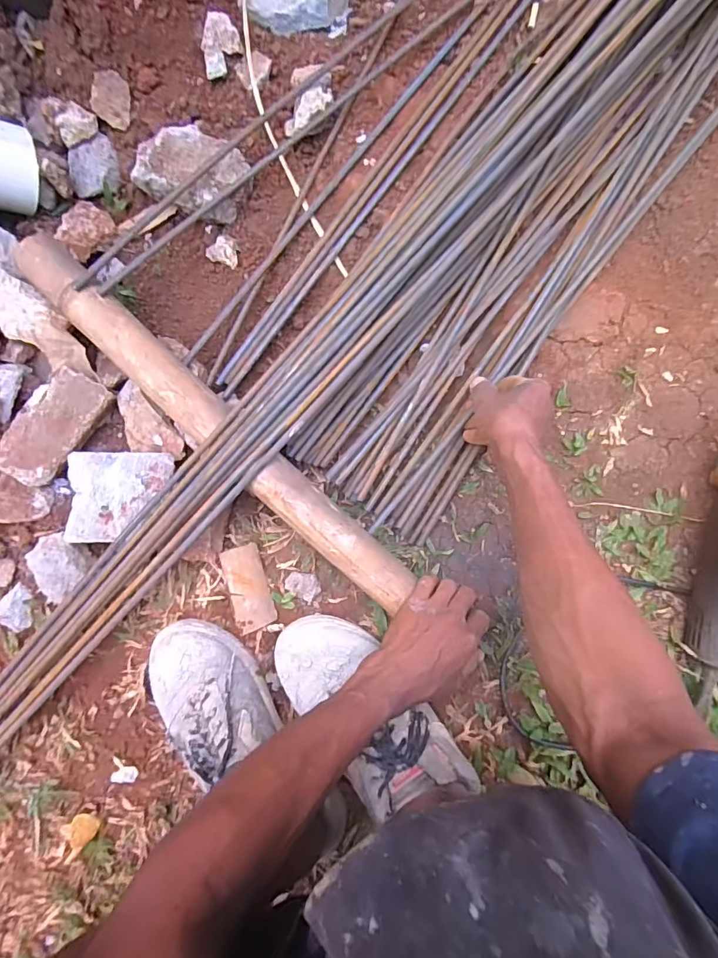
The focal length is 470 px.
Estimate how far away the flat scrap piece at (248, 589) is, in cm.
51.1
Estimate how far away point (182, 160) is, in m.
0.488
